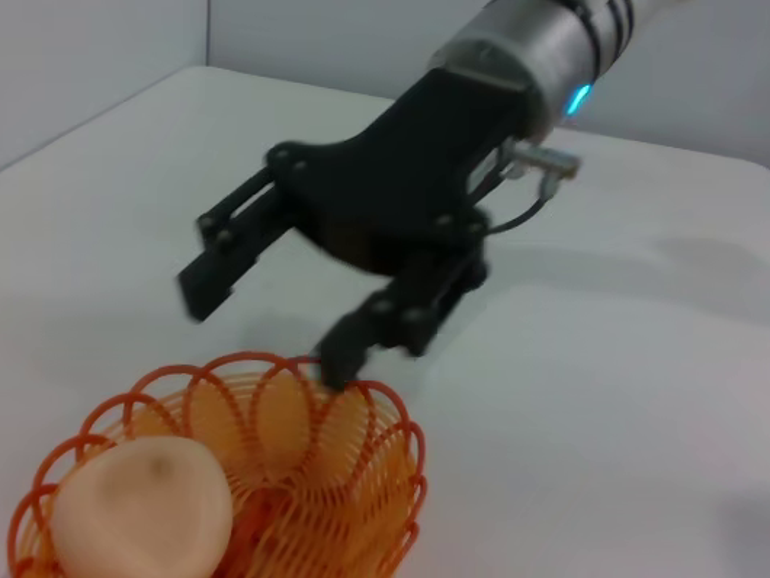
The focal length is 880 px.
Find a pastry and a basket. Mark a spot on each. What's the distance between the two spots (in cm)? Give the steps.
Pastry: pixel (140, 522), depth ≈ 30.4 cm
Basket: pixel (292, 497), depth ≈ 36.5 cm
Offset across the image ≈ 5.1 cm
Depth offset = 36.5 - 30.4 = 6.1 cm
Distance = sqrt(offset across the image^2 + depth offset^2) = sqrt(5.1^2 + 6.1^2) = 8.0 cm
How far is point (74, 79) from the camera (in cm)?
70.6
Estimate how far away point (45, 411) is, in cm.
42.1
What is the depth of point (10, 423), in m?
0.411
